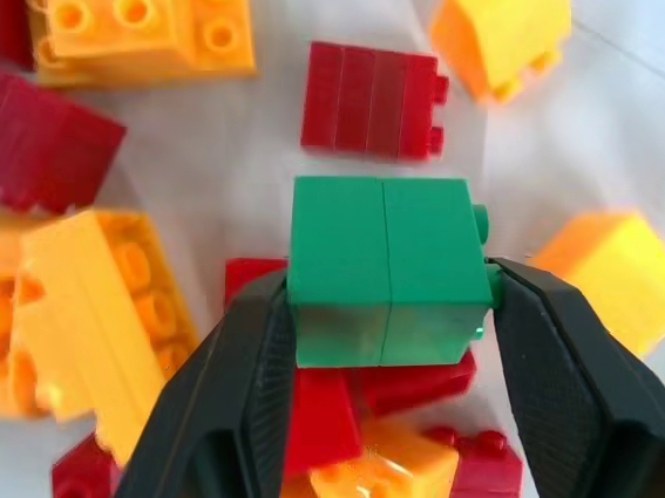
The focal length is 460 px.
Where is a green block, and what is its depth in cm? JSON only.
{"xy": [337, 277], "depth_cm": 9.2}
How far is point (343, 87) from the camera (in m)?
0.127
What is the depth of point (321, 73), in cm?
12.7
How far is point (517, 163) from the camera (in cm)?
14.2
